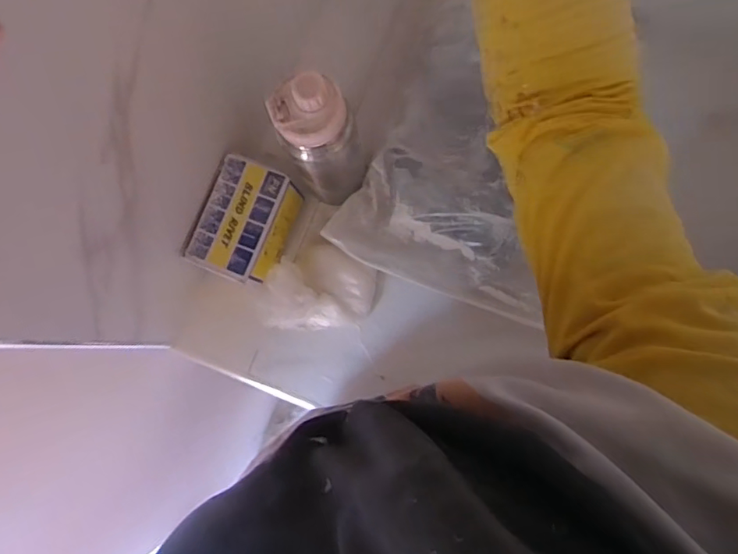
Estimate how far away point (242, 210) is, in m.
0.624
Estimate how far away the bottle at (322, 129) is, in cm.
59.2
